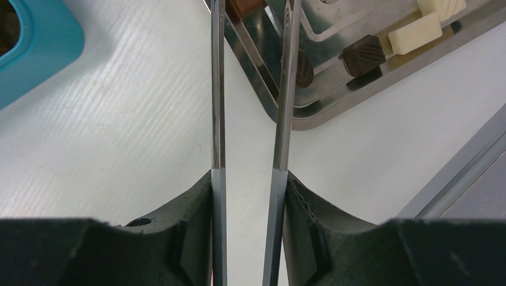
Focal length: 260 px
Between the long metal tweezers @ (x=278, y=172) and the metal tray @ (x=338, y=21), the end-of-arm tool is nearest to the long metal tweezers.
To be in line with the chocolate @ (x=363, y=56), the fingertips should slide 93 millimeters to the right.
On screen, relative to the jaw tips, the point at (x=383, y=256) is lower.
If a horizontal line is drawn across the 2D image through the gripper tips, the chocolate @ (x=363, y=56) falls above it.
